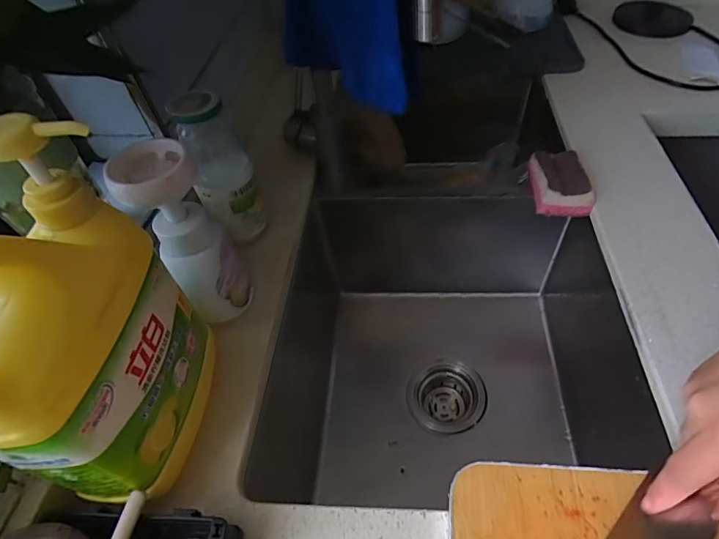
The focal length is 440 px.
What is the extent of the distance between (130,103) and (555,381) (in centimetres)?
62.1

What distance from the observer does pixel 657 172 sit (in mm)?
555

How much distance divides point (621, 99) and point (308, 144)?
495mm

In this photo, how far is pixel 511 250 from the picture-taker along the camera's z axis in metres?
0.647

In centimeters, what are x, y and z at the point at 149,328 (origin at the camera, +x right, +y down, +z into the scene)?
(-13.8, 3.9, 30.2)

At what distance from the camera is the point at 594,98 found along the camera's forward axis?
0.674 m

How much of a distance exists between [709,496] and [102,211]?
39.1 cm

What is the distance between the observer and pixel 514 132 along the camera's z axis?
83.3 centimetres

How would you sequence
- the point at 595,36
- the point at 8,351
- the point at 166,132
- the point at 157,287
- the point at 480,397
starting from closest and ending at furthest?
the point at 8,351 → the point at 157,287 → the point at 166,132 → the point at 480,397 → the point at 595,36

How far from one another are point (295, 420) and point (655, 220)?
34.15 inches

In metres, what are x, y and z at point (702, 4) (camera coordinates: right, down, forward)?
(0.699, -0.540, 0.837)

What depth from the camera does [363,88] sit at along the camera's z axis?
384 millimetres

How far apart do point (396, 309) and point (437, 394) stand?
0.146 m

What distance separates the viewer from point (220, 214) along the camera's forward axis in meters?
0.483

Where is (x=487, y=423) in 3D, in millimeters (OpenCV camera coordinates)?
(172, 206, 572)

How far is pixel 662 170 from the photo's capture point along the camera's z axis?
55.4 centimetres

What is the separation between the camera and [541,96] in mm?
798

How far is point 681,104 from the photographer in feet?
2.066

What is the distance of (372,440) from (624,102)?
25.04 inches

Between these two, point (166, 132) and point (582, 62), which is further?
point (582, 62)

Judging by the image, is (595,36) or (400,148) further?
(595,36)

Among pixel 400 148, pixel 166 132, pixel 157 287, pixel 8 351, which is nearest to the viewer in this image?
pixel 8 351

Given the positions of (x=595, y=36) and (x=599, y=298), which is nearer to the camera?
(x=599, y=298)
